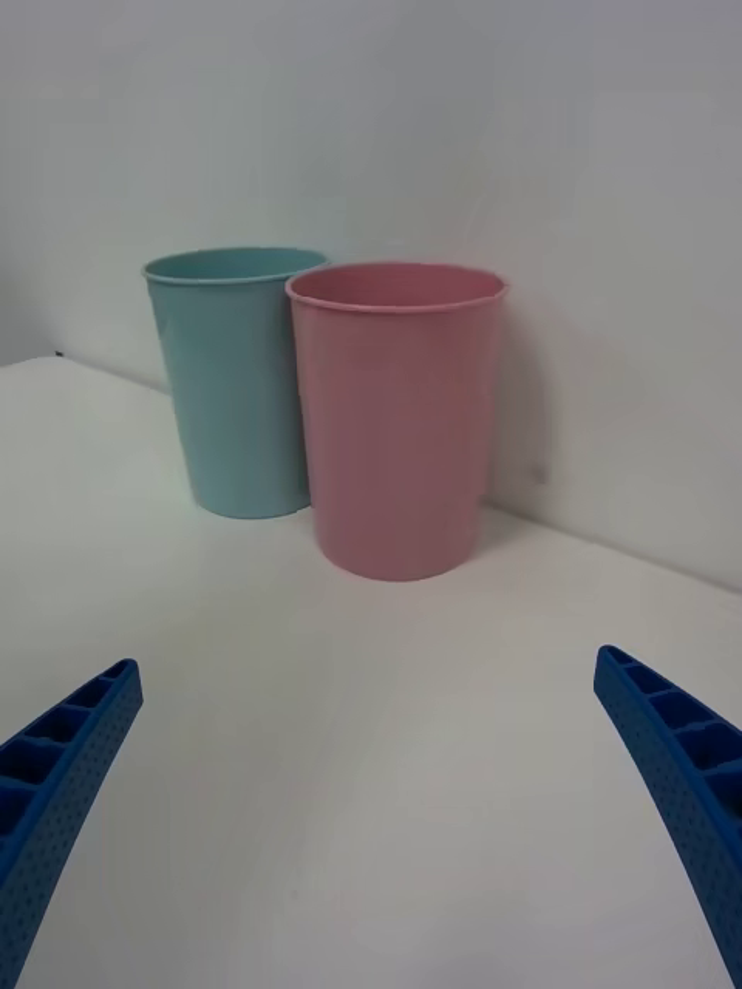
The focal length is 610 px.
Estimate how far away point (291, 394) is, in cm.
52.3
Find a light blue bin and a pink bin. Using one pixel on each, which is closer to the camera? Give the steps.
Light blue bin: pixel (228, 342), depth ≈ 48.5 cm
Pink bin: pixel (394, 390), depth ≈ 40.8 cm
Depths: 40.8 < 48.5
Closer to the camera: pink bin
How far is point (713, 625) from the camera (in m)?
0.441
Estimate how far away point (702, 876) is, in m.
0.090
